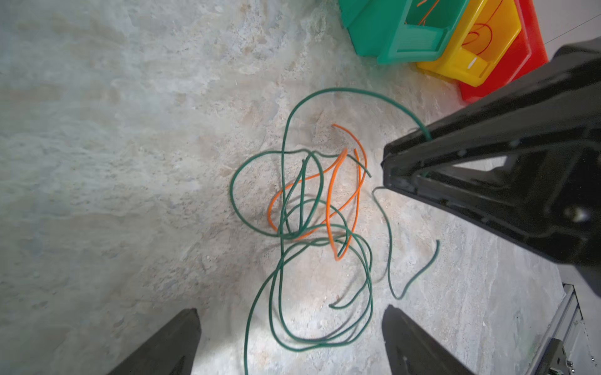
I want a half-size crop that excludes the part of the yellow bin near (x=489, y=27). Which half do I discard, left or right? right
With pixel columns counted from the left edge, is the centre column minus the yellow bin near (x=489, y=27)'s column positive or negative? negative
